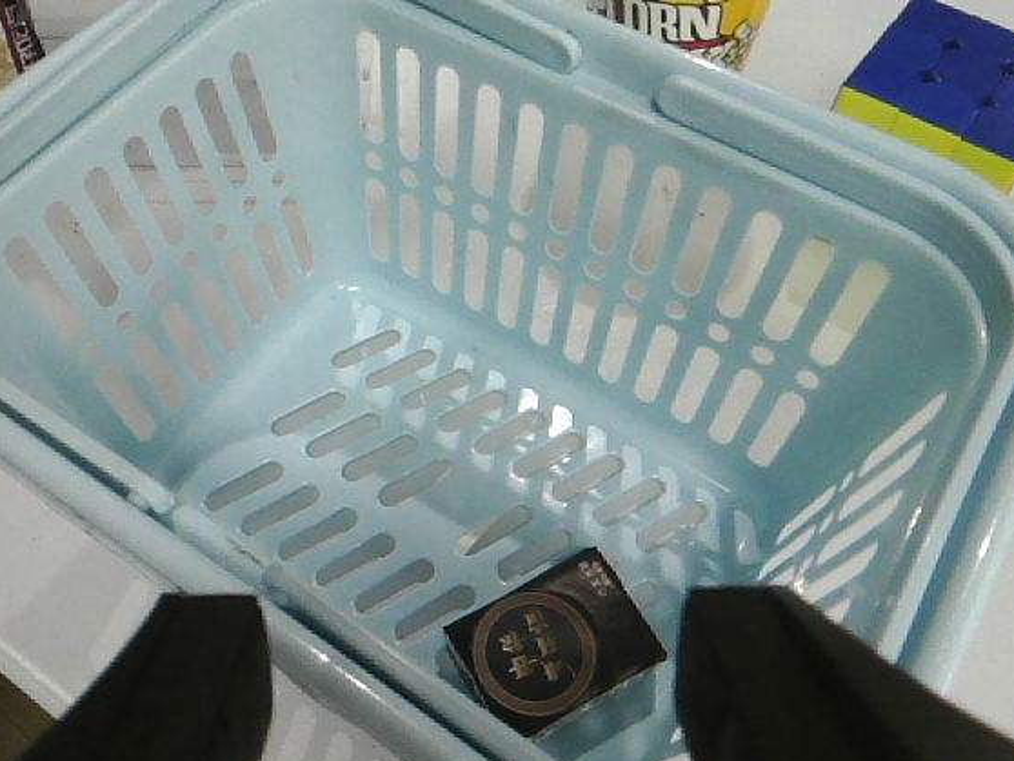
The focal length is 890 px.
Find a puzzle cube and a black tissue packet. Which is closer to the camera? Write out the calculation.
Puzzle cube: pixel (951, 80), depth ≈ 42.9 cm
Black tissue packet: pixel (566, 636), depth ≈ 35.7 cm
Depths: 35.7 < 42.9
Closer to the camera: black tissue packet
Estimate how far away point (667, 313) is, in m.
0.367
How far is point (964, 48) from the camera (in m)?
0.441
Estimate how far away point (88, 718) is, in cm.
8.7
